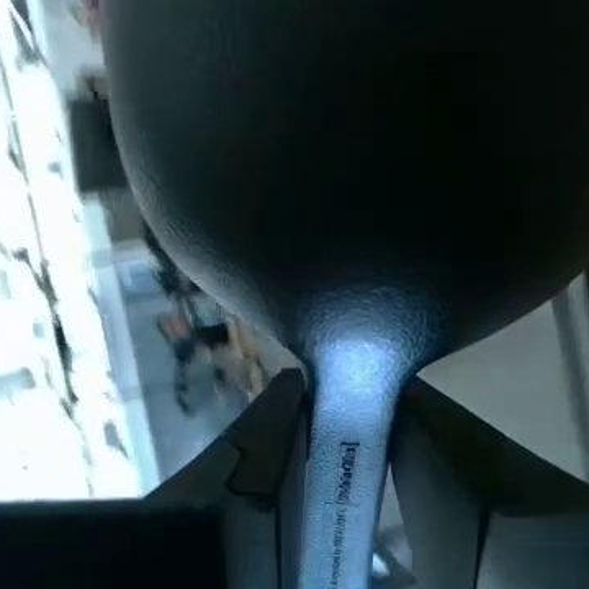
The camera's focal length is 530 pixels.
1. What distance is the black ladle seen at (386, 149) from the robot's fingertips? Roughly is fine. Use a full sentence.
The black ladle seen at (386, 149) lies roughly 6 cm from the fingertips.
